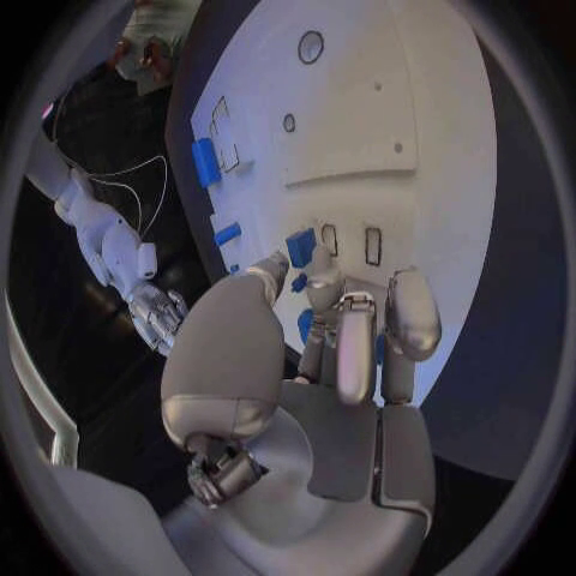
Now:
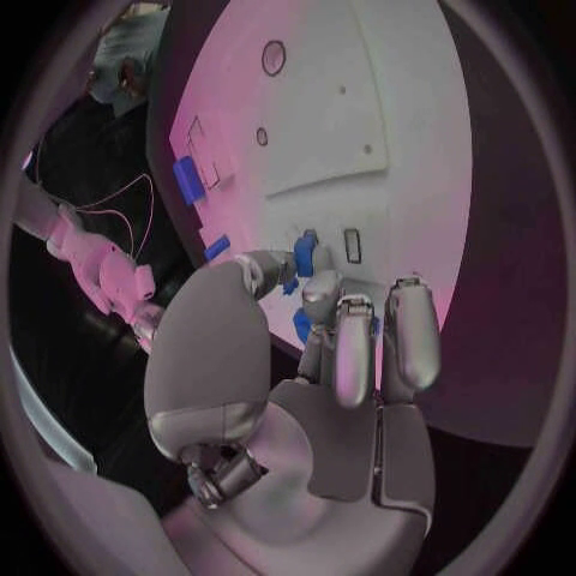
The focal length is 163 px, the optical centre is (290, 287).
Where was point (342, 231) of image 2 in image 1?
[364, 229]
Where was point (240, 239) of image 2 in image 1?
[253, 228]
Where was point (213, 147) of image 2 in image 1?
[236, 128]
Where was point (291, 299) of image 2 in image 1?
[298, 297]
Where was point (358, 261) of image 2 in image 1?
[376, 263]
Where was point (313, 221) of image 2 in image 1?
[334, 216]
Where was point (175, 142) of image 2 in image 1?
[197, 123]
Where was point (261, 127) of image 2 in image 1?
[289, 114]
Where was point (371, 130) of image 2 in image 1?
[403, 129]
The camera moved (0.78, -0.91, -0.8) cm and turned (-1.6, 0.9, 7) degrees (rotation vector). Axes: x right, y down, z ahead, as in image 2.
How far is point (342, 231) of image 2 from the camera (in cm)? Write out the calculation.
Same point in image 1: (364, 229)
Lens distortion: too large to triangulate
Depth ≈ 11.8 cm
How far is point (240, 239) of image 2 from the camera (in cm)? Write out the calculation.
Same point in image 1: (253, 228)
Lens distortion: too large to triangulate
Depth ≈ 22.6 cm
